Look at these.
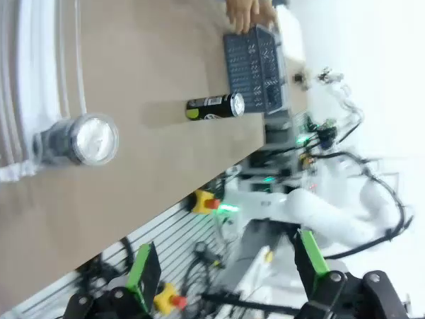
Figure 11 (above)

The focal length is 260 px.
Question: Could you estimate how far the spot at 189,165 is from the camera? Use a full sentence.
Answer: The spot at 189,165 appears at a camera distance of 65.3 cm.

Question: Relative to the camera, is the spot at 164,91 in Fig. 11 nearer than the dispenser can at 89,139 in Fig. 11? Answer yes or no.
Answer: No

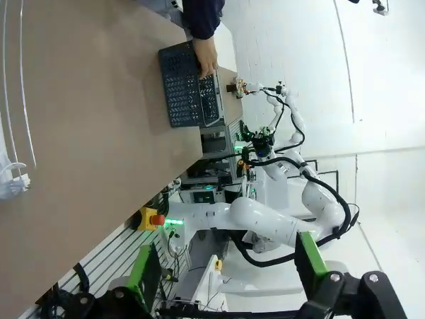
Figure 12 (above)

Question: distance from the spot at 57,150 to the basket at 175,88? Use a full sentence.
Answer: From the spot at 57,150 to the basket at 175,88 it is 50.5 cm.

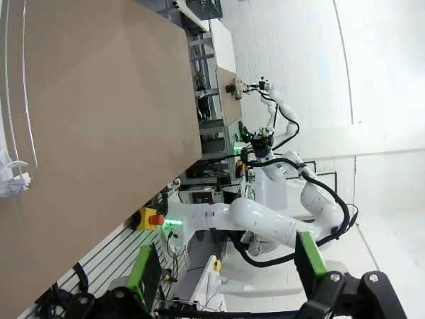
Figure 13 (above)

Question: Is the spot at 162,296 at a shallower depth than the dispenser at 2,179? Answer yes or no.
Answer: No

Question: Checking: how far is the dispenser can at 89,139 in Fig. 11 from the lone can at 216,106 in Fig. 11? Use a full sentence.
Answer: The Euclidean distance from the dispenser can at 89,139 in Fig. 11 to the lone can at 216,106 in Fig. 11 measures 39.2 cm.

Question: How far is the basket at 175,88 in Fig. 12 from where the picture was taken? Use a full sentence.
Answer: From the look of it, the basket at 175,88 in Fig. 12 is 82.7 cm from the camera.

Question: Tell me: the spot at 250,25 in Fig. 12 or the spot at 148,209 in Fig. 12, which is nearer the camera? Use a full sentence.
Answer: Between the spot at 250,25 in Fig. 12 and the spot at 148,209 in Fig. 12, the one closer to the camera is the spot at 148,209 in Fig. 12.

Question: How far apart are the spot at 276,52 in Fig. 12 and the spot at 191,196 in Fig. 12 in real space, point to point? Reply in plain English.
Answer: Straight-line distance, the spot at 276,52 in Fig. 12 to the spot at 191,196 in Fig. 12: 274.4 cm.

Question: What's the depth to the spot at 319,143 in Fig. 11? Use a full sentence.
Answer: Along the camera's viewing axis, the spot at 319,143 in Fig. 11 is 106.3 cm out.

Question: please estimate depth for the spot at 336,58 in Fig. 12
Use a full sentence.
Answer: Relative to the camera, the spot at 336,58 in Fig. 12 sits at a depth of 367.6 cm.

